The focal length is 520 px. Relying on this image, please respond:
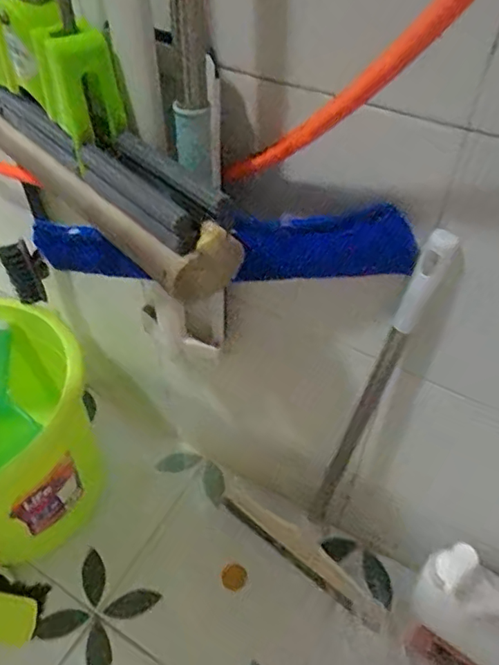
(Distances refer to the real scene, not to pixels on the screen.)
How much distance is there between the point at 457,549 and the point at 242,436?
334mm

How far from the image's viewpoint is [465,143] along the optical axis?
13.90 inches

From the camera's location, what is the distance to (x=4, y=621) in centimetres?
37.5

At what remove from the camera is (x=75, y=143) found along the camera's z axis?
385 millimetres

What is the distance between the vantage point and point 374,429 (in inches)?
25.45

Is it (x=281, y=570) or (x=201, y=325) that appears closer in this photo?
(x=201, y=325)

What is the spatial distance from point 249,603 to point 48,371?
0.468 meters

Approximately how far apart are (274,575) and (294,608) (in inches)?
2.12

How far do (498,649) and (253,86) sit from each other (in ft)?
2.055

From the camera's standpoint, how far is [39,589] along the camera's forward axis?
1.291 ft

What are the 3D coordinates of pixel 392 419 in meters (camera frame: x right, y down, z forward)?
(0.170, 0.104, 0.619)

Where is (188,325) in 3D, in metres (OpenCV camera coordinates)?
(-0.067, -0.007, 0.572)

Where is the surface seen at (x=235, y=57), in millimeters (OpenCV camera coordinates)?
(-11, -206, 391)

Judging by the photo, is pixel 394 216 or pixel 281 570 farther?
pixel 281 570

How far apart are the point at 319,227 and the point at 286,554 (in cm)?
58.4

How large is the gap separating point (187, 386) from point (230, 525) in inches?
9.64

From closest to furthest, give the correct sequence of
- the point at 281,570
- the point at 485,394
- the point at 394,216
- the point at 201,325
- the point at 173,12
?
the point at 173,12
the point at 394,216
the point at 485,394
the point at 201,325
the point at 281,570

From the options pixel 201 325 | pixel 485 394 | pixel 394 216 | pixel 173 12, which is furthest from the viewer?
pixel 201 325

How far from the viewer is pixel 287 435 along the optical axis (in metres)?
0.744

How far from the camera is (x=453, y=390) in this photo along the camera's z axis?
0.531 metres

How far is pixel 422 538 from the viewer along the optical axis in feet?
2.324

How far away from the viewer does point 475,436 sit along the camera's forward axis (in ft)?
1.828

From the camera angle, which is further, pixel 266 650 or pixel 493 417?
pixel 266 650
